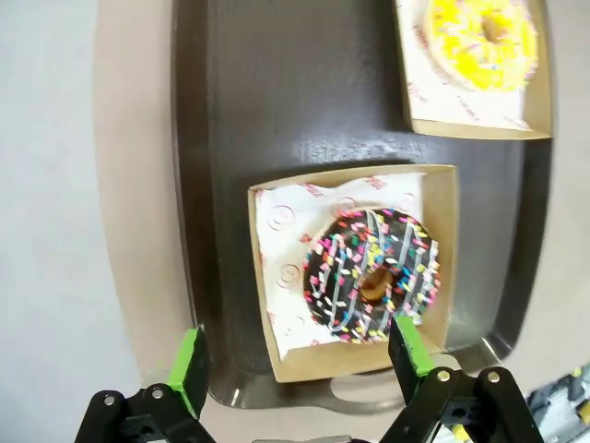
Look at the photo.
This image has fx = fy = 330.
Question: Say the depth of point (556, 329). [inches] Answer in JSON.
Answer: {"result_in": 11.7}

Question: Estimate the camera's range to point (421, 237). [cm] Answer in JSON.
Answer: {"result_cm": 20.1}

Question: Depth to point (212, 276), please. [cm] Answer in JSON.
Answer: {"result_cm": 23.5}

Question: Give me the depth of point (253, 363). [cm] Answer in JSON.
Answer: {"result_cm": 26.1}

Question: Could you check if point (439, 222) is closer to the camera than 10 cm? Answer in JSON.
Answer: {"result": false}

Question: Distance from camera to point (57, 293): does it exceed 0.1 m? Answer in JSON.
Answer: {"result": true}

